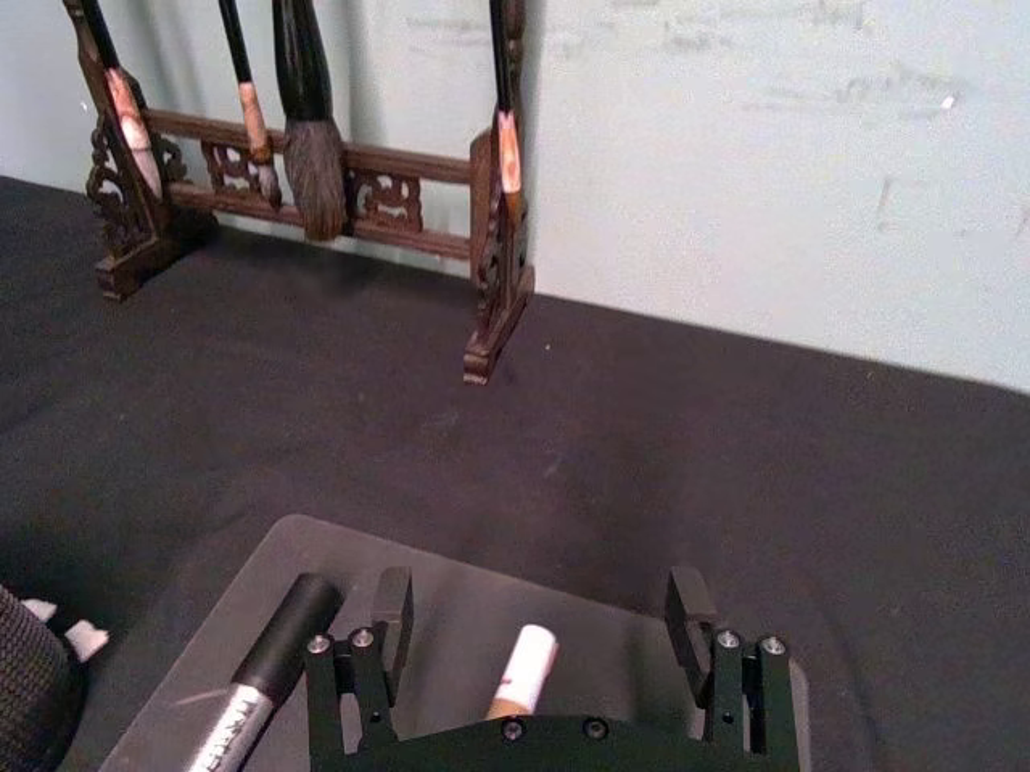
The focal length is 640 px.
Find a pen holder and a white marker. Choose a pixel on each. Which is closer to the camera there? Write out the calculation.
Pen holder: pixel (24, 677), depth ≈ 20.0 cm
White marker: pixel (519, 673), depth ≈ 22.2 cm
Compare the depths: 20.0 < 22.2
Closer: pen holder
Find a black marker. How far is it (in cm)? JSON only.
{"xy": [266, 684], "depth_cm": 21.8}
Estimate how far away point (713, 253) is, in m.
0.367
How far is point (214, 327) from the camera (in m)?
0.391
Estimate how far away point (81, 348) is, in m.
0.374
